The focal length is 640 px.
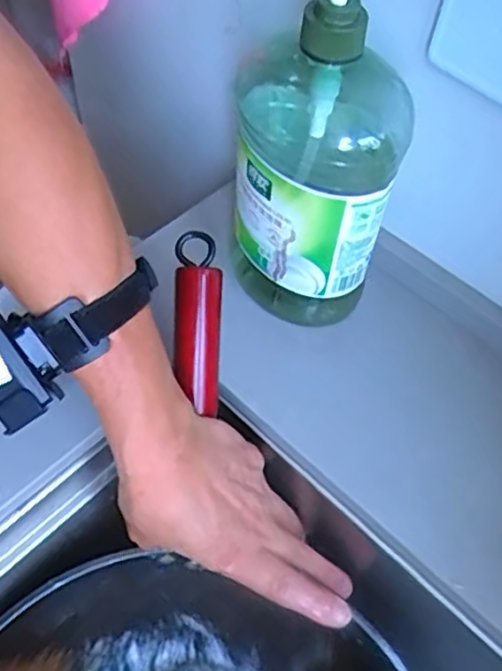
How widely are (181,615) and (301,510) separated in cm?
12.6

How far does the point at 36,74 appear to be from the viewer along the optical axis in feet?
1.038

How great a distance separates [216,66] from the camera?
1.760 feet

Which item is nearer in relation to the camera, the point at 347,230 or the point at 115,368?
the point at 115,368

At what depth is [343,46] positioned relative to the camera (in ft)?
1.103

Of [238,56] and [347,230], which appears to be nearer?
[347,230]

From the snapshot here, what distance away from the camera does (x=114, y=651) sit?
1.649 feet

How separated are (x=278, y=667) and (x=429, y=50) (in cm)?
45.0

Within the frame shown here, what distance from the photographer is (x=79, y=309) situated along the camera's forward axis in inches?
13.56

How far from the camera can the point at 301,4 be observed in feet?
1.370

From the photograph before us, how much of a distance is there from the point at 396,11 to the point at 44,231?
0.886ft

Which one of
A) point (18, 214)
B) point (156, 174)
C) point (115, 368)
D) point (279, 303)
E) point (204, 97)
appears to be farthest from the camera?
point (156, 174)

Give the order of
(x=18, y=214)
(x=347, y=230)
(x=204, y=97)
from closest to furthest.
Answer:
(x=18, y=214), (x=347, y=230), (x=204, y=97)

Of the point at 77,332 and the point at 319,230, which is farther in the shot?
the point at 319,230

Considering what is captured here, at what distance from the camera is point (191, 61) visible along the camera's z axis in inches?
21.86

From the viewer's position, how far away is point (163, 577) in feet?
1.568

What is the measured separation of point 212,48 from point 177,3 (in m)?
0.051

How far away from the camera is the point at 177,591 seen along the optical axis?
1.614 ft

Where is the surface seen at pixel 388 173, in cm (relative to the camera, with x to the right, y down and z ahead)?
(8.7, -10.3, 39.9)

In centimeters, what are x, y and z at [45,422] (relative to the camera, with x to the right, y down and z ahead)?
(-13.0, 5.4, 41.1)

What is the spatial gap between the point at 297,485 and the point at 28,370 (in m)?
0.213

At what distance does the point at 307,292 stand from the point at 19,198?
0.692 feet

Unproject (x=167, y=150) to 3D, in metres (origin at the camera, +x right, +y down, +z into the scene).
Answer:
(-0.084, -0.187, 0.638)
